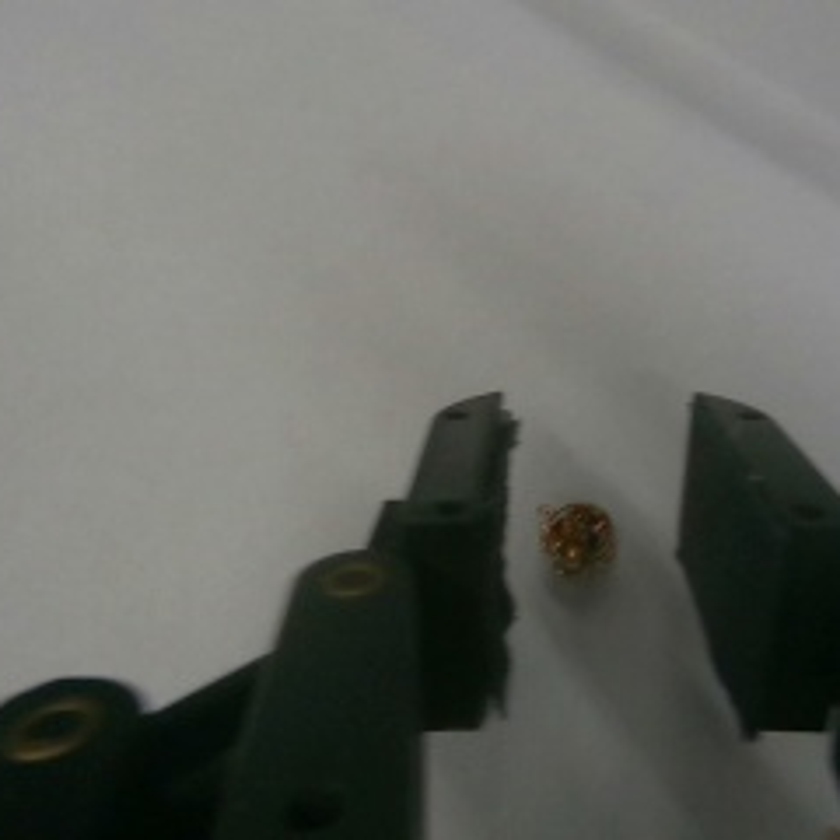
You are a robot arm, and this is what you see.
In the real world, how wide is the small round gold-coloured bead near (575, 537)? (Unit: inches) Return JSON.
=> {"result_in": 0.5}
